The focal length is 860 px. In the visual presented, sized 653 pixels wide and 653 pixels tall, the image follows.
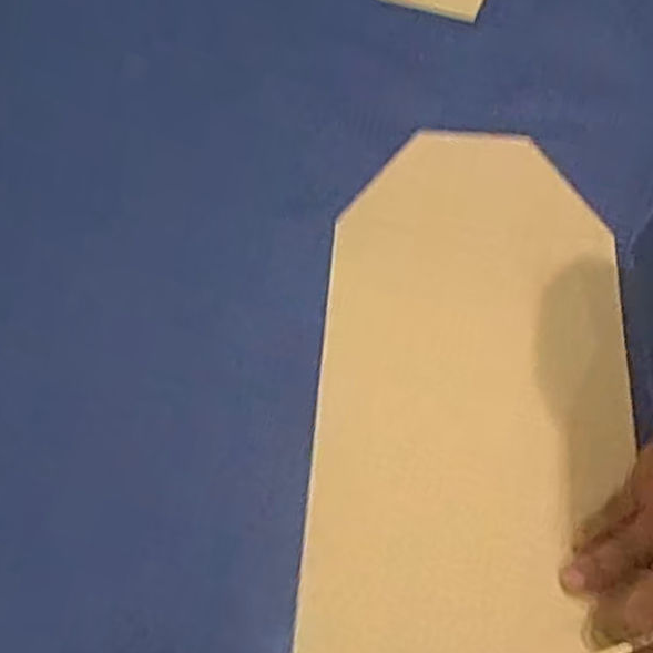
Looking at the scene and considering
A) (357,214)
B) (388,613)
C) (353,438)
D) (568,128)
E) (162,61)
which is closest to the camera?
(388,613)

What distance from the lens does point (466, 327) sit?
519mm

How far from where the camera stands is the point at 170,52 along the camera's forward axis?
704mm

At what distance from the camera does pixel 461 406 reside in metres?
0.500

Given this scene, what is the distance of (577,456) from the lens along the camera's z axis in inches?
19.09

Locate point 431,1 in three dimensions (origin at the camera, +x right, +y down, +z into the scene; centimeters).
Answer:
(8.2, -25.2, 66.7)

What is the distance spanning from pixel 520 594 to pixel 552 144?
1.073 ft

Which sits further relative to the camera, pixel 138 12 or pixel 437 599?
pixel 138 12

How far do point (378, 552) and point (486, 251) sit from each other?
0.201 meters

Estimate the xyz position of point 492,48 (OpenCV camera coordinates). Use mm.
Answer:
(128, -214, 661)

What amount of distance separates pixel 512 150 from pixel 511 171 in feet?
0.064

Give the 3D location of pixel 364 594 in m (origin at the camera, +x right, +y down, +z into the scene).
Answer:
(0.020, 0.139, 0.450)

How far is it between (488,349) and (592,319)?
0.069 metres

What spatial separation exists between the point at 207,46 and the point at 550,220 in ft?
1.069

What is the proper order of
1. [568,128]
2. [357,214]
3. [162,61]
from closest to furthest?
[357,214] < [568,128] < [162,61]

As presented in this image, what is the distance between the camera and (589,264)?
0.542m

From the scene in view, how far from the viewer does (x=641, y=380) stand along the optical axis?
54.0 centimetres

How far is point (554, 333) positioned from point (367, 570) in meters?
0.181

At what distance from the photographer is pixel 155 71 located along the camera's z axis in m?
0.695

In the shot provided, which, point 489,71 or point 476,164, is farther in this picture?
point 489,71

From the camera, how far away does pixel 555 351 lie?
513 millimetres

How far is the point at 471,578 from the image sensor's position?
18.00 inches

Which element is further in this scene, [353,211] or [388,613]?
[353,211]
